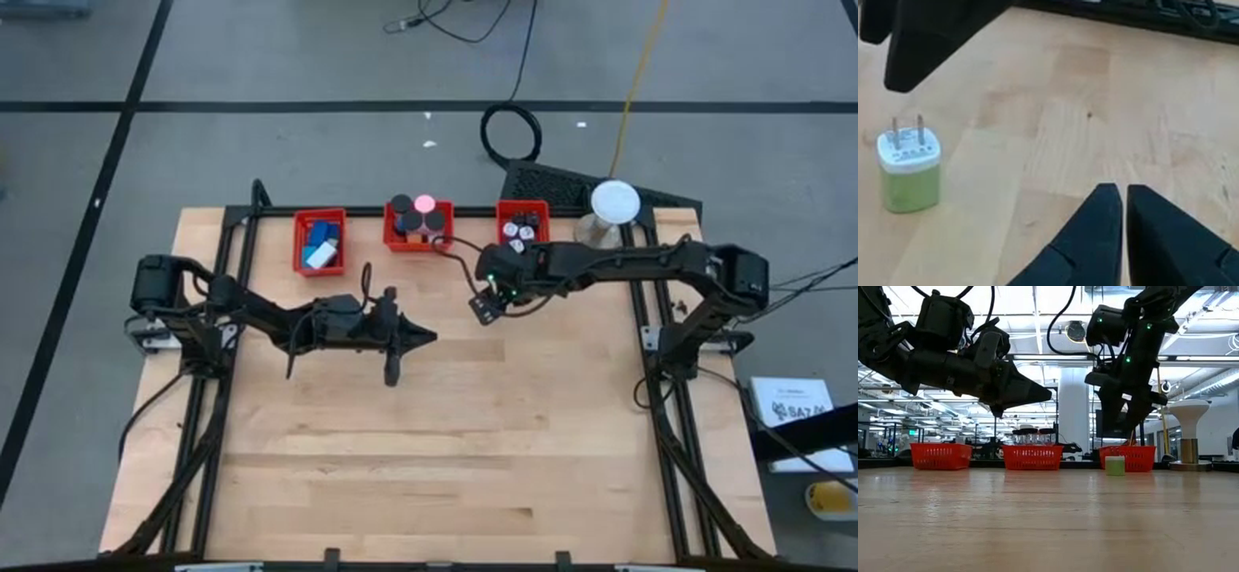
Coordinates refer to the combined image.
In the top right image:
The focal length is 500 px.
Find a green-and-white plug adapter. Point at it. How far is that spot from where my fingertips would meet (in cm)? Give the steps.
Where the fingertips would meet: at (1122, 201), depth ≈ 11.0 cm
Green-and-white plug adapter: at (910, 170), depth ≈ 24.8 cm
Ahead = object depth - fingertip depth = 24.8 - 11.0 = 13.8 cm
Right of the fingertips ≈ -9.2 cm
Down from the fingertips ≈ 0.8 cm
Straight-line distance = √(ahead² + right² + down²) = √(13.8² + (-9.2)² + 0.8²) = 16.6 cm
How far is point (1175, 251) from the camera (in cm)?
7.4
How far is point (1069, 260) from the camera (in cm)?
7.1
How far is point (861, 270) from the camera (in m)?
0.229
